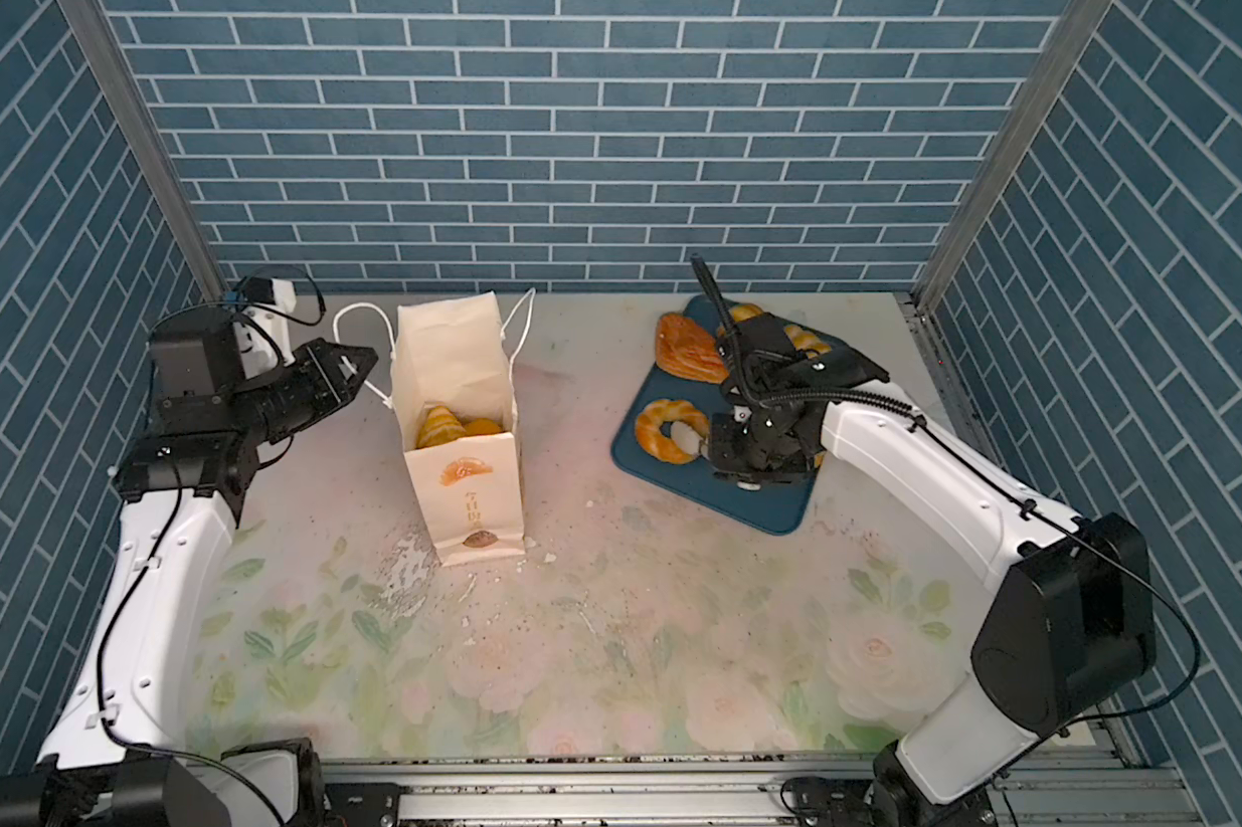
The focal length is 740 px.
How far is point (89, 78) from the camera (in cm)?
94.6
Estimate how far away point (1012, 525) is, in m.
0.481
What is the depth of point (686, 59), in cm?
96.2
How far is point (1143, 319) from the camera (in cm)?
82.4
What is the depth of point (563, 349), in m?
1.183
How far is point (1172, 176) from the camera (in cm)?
79.1
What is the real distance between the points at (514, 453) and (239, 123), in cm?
64.6
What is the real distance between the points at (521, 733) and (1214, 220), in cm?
88.7
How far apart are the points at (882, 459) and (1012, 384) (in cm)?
64.5
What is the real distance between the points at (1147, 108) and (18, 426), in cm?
128.5
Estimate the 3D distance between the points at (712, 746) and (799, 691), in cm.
12.0
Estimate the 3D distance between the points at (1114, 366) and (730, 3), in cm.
62.8
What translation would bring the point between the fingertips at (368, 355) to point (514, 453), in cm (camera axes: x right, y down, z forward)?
15.2, 10.2, -0.6
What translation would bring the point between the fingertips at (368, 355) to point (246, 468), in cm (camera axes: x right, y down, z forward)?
-4.7, 9.0, -19.8
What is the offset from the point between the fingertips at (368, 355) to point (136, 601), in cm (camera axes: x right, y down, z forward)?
-6.9, 15.6, -31.3
